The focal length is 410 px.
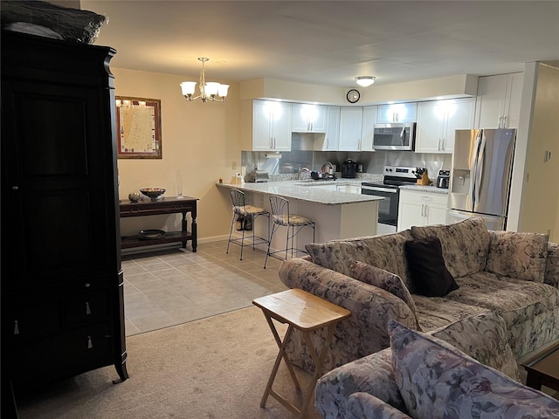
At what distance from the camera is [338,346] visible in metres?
2.46

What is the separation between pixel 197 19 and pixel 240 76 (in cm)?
275

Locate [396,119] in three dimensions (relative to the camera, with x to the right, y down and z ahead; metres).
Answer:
(1.89, -1.46, 6.61)

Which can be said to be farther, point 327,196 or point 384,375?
point 327,196

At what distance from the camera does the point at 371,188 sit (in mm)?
6824

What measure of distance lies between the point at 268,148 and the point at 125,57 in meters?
2.55

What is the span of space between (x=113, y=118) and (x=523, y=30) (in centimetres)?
320

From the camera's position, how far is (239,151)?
658 cm

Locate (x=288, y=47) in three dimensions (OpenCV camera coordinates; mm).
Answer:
(89, -1566, 3947)

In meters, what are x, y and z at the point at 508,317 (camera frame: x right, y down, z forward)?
(1.48, 0.69, 2.63)

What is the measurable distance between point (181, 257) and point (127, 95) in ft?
7.45

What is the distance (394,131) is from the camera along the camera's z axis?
6.53 meters

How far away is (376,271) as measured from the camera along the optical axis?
2350 millimetres

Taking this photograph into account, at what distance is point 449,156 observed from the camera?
6.32m

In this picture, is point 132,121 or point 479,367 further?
point 132,121

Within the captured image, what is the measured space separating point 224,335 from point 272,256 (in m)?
2.35

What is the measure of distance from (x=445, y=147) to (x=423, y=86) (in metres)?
0.93

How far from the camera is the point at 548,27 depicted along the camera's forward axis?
318 cm

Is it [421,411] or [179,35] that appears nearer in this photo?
[421,411]

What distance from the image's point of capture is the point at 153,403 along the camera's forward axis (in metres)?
2.41

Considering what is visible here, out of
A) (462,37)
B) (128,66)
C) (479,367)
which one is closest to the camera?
(479,367)

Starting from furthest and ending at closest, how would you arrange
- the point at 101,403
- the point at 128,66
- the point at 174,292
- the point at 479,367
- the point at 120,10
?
the point at 128,66
the point at 174,292
the point at 120,10
the point at 101,403
the point at 479,367

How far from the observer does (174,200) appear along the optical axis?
5.59m
